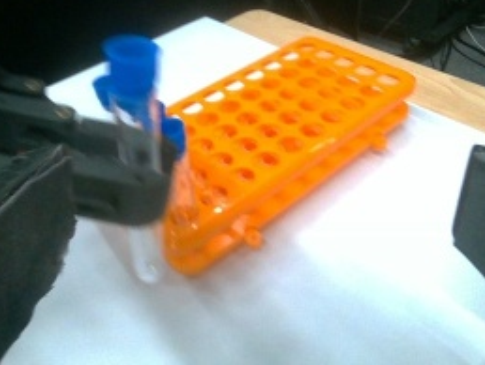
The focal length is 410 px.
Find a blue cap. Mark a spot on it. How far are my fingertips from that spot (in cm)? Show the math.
Where the fingertips would meet: pixel (253, 162), depth ≈ 11.2 cm
Blue cap: pixel (132, 51), depth ≈ 12.3 cm
Forward = object depth - fingertip depth = 12.3 - 11.2 = 1.1 cm
Right of the fingertips ≈ -3.5 cm
Down from the fingertips ≈ -3.3 cm
Straight-line distance = sqrt(forward^2 + right^2 + down^2) = sqrt(1.1^2 + (-3.5)^2 + (-3.3)^2) = 4.9 cm
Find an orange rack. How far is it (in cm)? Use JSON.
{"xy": [309, 106], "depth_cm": 32.4}
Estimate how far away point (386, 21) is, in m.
1.482
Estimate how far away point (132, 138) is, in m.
0.134
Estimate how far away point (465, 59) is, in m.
1.561
